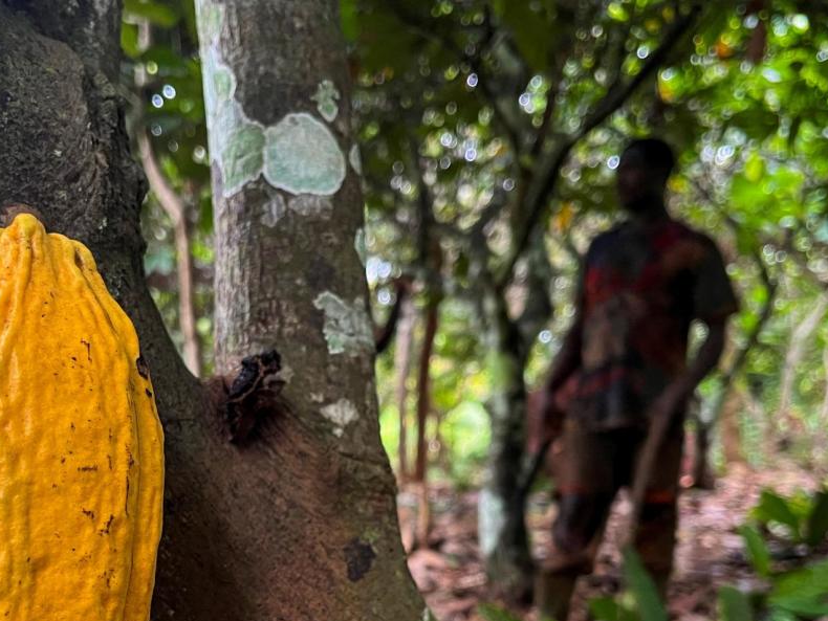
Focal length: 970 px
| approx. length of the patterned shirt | 0.7 metres. |
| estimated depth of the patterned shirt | 3.2 metres. |
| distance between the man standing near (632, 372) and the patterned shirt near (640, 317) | 0.2 metres. |
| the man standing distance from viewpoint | 3.2 metres. |
